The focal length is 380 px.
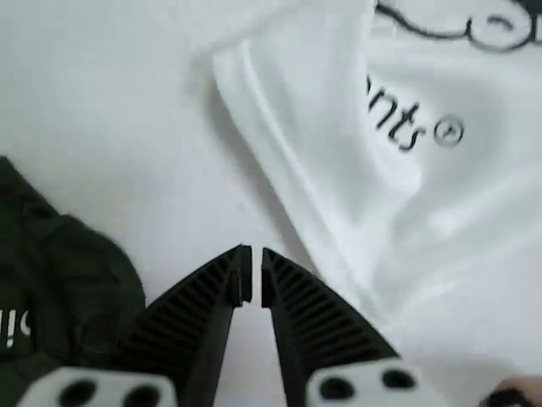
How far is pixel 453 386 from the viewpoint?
0.234 m

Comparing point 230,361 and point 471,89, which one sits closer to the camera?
point 471,89

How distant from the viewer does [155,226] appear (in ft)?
0.740

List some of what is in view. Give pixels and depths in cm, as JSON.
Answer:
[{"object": "white shirt", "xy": [339, 127], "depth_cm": 19.4}]

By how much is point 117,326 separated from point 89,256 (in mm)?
45

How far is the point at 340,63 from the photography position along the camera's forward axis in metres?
0.184

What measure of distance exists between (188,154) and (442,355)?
0.189 m

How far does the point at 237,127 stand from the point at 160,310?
0.122 m

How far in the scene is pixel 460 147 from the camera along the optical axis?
0.190m

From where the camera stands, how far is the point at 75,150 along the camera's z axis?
0.708 ft

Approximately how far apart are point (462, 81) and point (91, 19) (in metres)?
0.183

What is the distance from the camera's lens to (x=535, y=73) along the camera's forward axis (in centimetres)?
17.5

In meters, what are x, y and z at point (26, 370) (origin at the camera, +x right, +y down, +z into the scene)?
(-0.131, 0.090, 0.204)

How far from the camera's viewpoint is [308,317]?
0.317 ft

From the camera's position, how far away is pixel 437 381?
0.770 ft

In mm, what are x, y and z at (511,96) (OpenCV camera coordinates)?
(113, -50, 180)

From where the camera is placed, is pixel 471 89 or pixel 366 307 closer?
pixel 471 89

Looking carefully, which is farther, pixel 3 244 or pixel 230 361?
pixel 230 361
